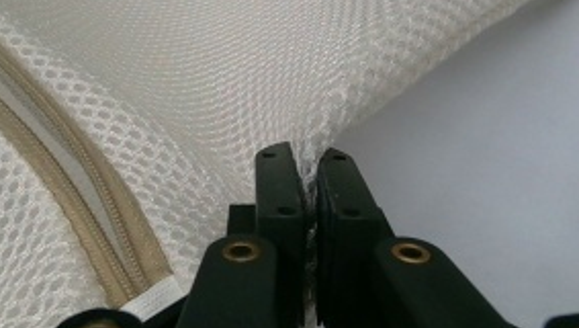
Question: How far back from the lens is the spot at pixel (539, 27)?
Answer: I'd say 208 millimetres.

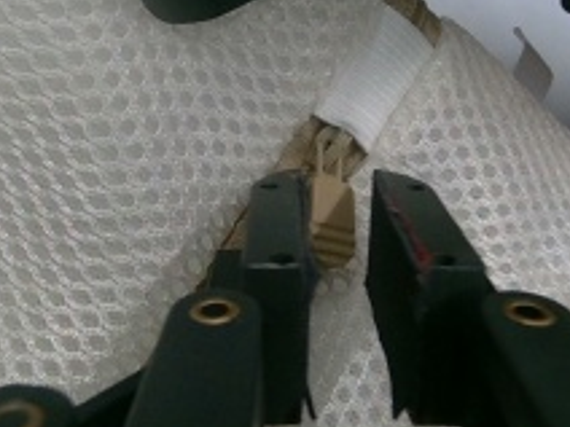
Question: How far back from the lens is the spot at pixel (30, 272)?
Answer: I'd say 107 millimetres.

